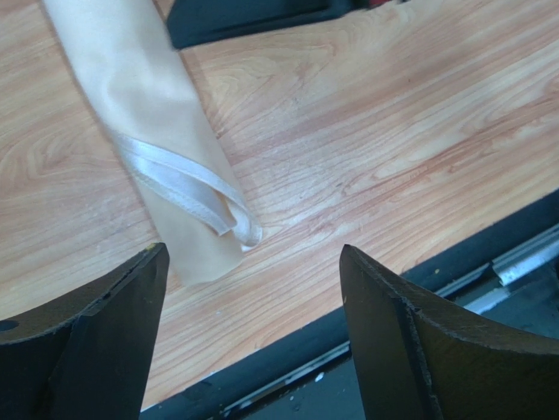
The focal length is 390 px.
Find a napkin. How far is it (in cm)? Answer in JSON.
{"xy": [145, 103], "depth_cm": 21.0}
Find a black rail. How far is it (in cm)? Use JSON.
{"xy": [450, 259], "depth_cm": 29.8}
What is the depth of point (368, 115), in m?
0.269
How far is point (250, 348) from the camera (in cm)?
27.3
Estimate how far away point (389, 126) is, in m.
0.273
